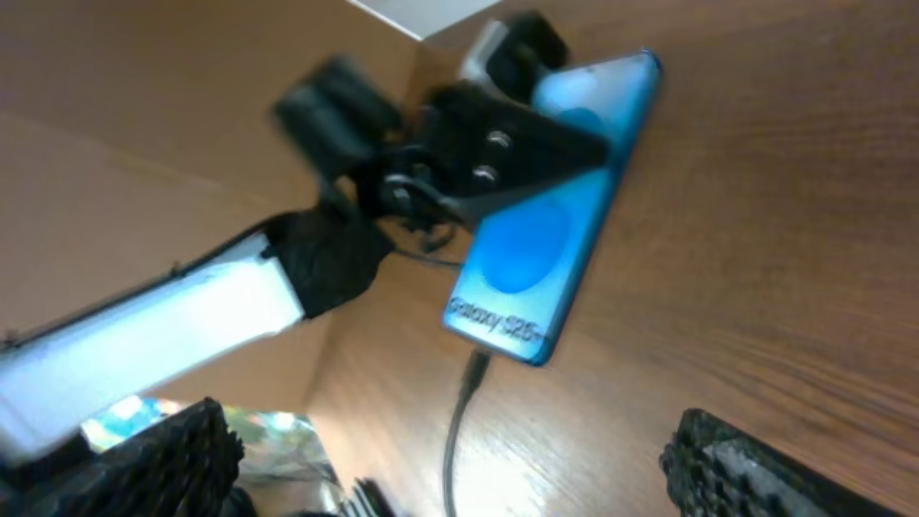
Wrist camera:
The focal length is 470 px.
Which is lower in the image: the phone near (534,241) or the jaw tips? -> the jaw tips
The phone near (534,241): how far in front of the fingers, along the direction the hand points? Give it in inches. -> 5in
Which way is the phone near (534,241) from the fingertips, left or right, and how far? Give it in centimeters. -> right 4cm
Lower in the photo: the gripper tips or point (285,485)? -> point (285,485)
